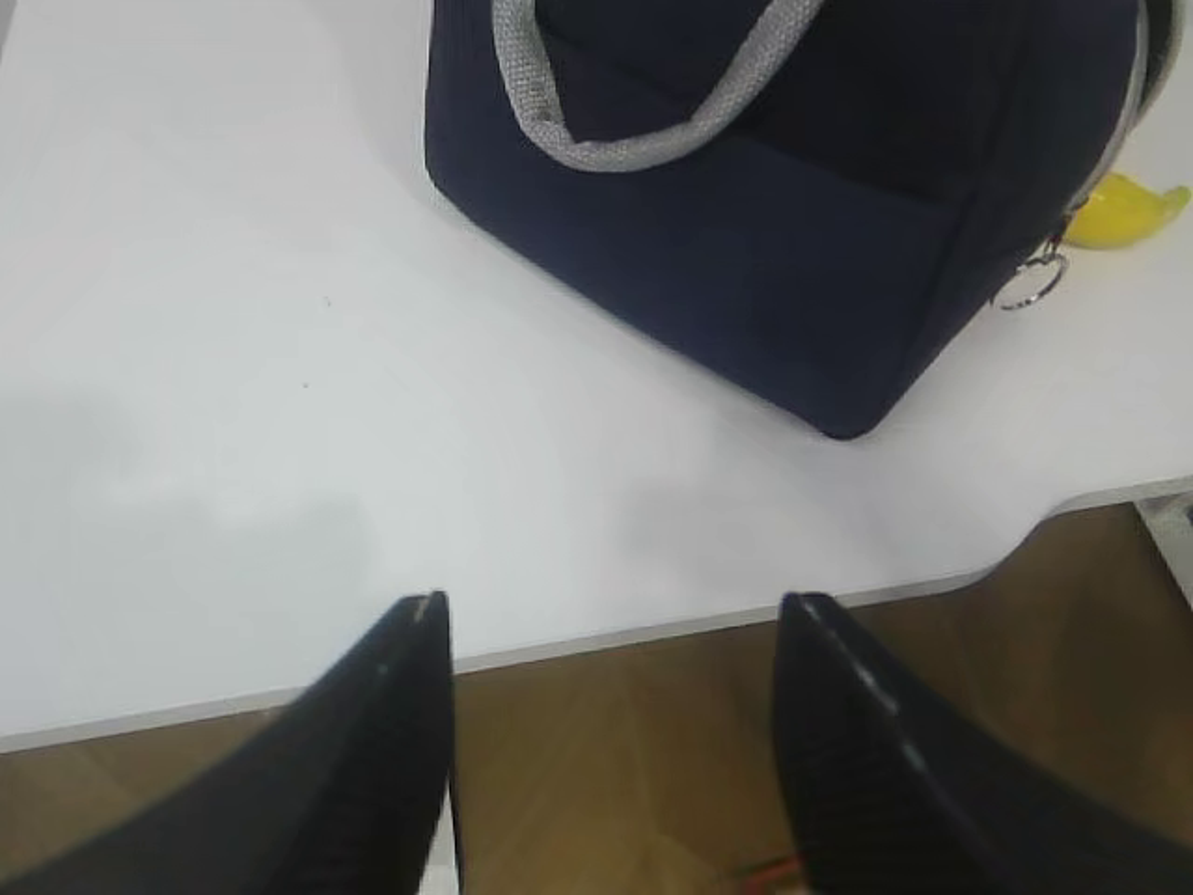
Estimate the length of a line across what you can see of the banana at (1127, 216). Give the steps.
Real span ≈ 2.9 cm
Endpoints: (1127, 178), (1127, 245)
Span in the image = 245 - 178 = 67 px
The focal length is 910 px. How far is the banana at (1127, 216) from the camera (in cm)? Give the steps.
Depth = focal length * real span / span in the image = 910 * 2.9 / 67 = 39.4 cm
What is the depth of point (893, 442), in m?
0.356
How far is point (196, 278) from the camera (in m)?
0.381
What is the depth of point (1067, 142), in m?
0.267
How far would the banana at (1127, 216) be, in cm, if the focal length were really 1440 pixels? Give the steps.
Depth = focal length * real span / span in the image = 1440 * 2.9 / 67 = 62.3 cm
